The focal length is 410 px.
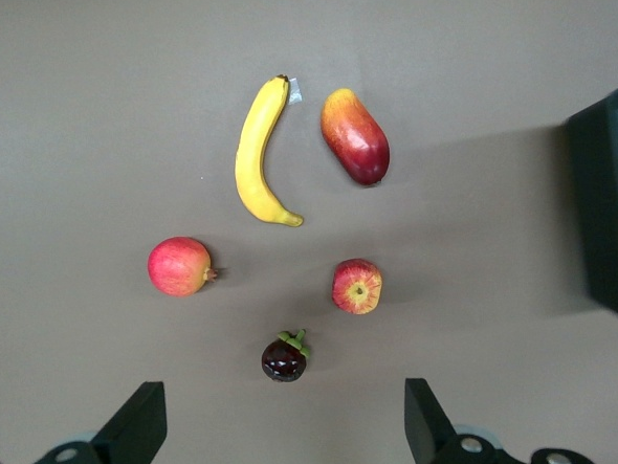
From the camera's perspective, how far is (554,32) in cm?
49.6

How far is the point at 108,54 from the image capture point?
518 millimetres

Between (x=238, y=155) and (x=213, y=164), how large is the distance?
0.181 ft

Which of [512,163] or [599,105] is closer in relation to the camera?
[599,105]

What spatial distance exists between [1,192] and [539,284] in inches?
29.58

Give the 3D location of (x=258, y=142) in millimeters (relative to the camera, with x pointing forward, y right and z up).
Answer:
(499, -62, 109)

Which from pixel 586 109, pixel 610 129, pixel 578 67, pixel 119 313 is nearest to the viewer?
pixel 610 129

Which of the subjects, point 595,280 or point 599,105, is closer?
point 599,105

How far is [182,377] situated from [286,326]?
0.578 ft

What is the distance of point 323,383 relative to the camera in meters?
0.594

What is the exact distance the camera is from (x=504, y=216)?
0.539 m

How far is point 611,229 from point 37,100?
72.4cm

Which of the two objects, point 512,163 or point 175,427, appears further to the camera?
point 175,427

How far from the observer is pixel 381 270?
0.559m

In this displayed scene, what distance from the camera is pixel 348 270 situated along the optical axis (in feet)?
1.666

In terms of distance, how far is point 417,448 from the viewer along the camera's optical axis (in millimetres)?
128

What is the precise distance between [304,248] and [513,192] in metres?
0.289

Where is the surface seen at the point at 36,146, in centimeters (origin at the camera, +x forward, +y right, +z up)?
(54.2, -36.4, 11.5)

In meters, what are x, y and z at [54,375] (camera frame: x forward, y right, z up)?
(0.605, -0.381, -0.215)

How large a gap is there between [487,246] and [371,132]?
229mm

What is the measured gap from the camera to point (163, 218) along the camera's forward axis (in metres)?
0.555

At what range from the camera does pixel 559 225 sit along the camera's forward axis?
53.9 centimetres

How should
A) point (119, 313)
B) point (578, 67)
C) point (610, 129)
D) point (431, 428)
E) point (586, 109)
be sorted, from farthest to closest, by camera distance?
point (119, 313) → point (578, 67) → point (586, 109) → point (610, 129) → point (431, 428)
